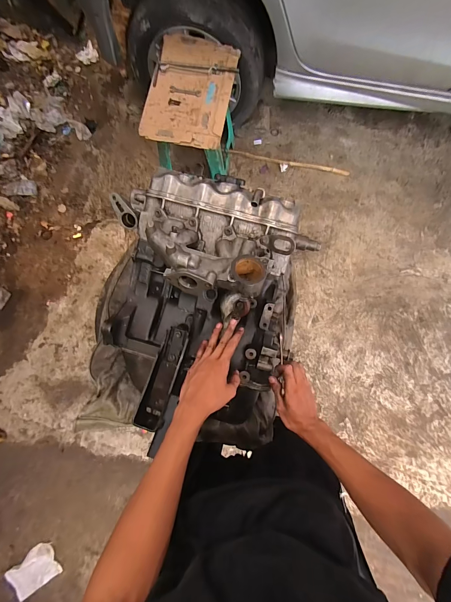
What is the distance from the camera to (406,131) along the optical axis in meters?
1.46

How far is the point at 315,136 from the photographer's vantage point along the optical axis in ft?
4.88

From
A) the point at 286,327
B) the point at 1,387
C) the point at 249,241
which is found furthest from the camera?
the point at 1,387

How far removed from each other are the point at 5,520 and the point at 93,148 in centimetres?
166.2

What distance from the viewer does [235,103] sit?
1.28 m

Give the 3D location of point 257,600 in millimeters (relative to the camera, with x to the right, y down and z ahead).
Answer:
(27, 260, 252)

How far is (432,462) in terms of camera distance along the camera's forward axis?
3.937 ft

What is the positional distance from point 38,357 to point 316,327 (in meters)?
1.25

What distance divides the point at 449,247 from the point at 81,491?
1933 millimetres

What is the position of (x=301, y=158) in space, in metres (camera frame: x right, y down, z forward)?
(0.386, -0.723, 1.472)

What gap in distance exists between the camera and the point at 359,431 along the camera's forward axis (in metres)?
1.22

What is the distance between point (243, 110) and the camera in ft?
4.41

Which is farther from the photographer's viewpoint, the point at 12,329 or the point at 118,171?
the point at 118,171

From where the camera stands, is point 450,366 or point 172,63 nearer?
point 172,63

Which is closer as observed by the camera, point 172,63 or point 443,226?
point 172,63

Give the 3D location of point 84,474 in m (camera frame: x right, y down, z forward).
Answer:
(-0.577, 0.710, 1.187)

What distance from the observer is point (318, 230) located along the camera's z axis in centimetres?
139.4

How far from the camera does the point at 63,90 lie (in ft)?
4.81

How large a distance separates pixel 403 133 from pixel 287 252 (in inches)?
56.21

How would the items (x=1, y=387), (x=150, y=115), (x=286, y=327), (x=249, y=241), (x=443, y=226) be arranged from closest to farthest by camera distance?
1. (x=249, y=241)
2. (x=286, y=327)
3. (x=150, y=115)
4. (x=1, y=387)
5. (x=443, y=226)

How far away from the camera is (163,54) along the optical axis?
1052 millimetres

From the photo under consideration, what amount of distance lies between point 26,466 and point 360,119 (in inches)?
88.59

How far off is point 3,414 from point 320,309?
1445mm
